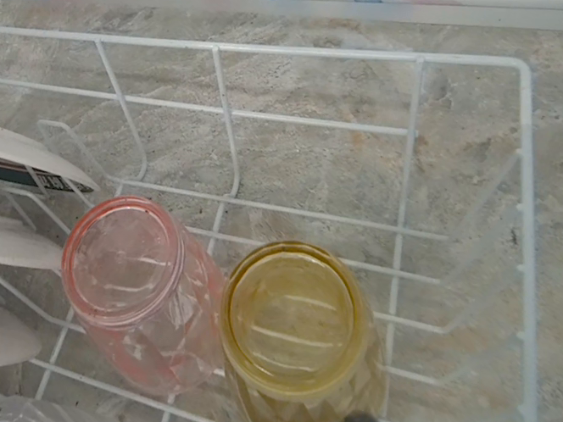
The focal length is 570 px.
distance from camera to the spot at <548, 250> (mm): 379
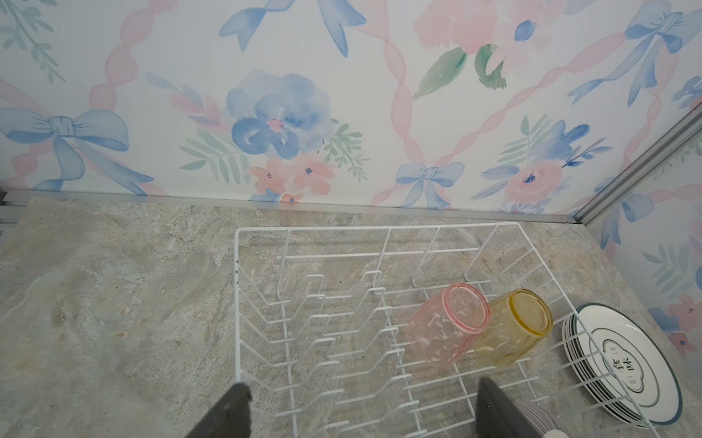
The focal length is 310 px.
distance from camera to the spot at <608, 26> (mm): 455
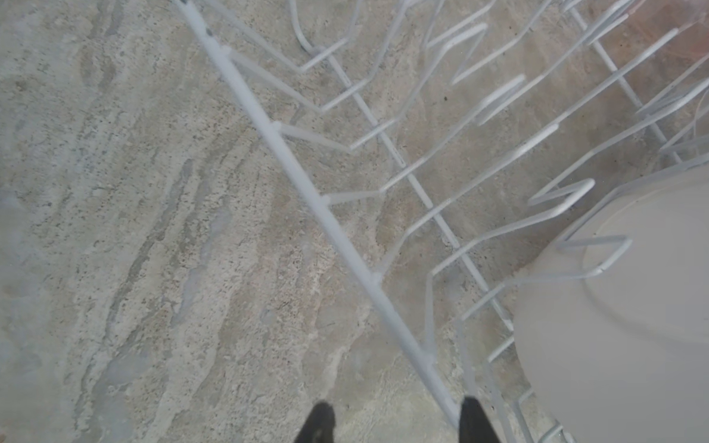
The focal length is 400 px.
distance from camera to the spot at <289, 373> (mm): 220
